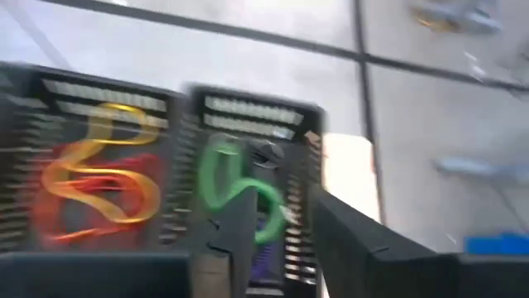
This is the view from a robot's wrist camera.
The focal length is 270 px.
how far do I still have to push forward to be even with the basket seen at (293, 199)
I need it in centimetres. 10.1 centimetres.
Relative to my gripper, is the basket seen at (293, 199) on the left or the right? Right.
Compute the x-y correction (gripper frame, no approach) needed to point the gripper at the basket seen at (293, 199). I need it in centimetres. 1.6 centimetres right, 6.2 centimetres down.
